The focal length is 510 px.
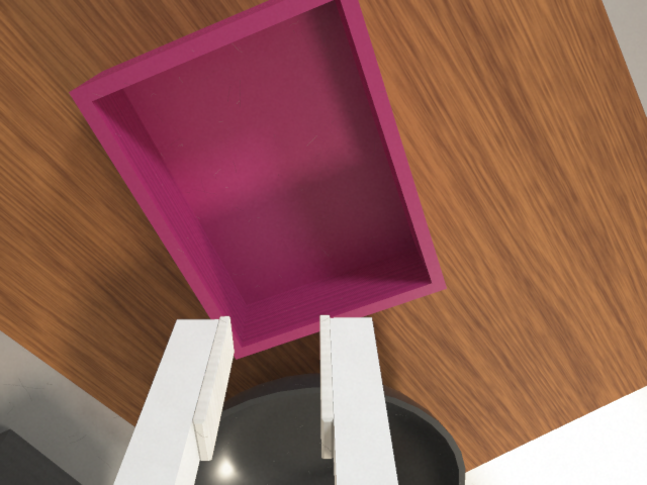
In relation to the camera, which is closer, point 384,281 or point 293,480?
point 384,281

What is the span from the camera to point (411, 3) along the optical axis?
0.164 meters

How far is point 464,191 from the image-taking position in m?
0.198

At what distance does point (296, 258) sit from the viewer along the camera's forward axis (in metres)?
0.205

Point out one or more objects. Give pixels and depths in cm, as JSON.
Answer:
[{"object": "bowl", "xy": [294, 440], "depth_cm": 25.6}, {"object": "tray", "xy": [271, 169], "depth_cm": 18.5}]

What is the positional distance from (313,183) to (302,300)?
48mm

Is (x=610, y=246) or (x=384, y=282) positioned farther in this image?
(x=610, y=246)

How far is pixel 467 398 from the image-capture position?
255 millimetres

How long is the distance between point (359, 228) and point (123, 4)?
111 mm

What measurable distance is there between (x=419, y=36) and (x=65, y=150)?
0.424 ft

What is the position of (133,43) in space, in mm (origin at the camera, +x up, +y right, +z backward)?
(65, -62, -164)

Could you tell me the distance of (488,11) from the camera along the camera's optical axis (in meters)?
0.166

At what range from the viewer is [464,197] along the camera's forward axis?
0.199 meters

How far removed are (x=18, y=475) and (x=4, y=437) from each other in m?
0.019

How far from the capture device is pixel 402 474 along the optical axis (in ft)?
0.860

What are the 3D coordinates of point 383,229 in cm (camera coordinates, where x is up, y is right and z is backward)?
(0.5, 2.4, -20.1)

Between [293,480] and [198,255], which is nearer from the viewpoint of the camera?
[198,255]

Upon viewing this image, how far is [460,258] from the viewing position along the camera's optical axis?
21.3cm
